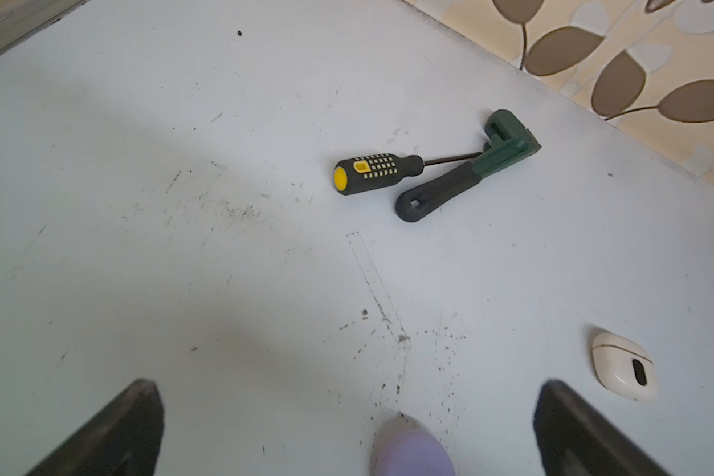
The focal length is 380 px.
TCP lateral offset to the lavender oval charging case at <414, 475>: 4 cm to the right
distance camera to the lavender oval charging case at <414, 475>: 21 cm
tool-frame up/down offset to the lavender oval charging case at <414, 475>: 14 cm down
